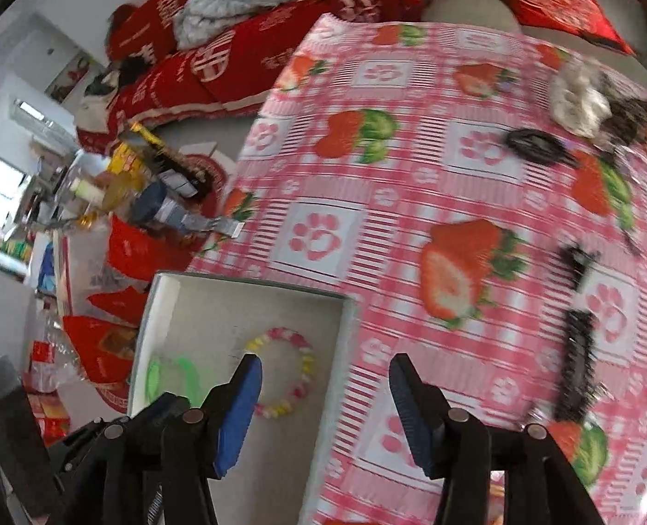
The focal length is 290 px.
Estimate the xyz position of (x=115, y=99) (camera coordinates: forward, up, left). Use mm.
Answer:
(1469, 1297, 1569)

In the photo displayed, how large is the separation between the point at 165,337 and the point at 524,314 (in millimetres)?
334

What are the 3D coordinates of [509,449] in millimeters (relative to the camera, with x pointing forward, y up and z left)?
(51, -48, -50)

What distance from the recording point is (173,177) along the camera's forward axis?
556 mm

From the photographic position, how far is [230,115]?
1242 millimetres

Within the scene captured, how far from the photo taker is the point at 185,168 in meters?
0.560

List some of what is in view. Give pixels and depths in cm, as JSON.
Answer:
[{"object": "bench", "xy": [424, 168], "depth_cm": 22.9}]

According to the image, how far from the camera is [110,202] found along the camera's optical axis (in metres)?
0.521

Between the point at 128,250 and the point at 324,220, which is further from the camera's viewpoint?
the point at 128,250

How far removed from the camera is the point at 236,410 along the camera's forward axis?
7.8 centimetres

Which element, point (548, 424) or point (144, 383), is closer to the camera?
point (548, 424)

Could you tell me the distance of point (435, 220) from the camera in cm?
21.0

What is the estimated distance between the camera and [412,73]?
28.4 cm

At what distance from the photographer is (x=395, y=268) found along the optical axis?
0.209 m

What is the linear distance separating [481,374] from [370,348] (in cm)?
8.2

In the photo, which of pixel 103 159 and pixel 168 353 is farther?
pixel 103 159

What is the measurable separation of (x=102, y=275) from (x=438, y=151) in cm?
70.5

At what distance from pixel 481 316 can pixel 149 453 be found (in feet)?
0.651
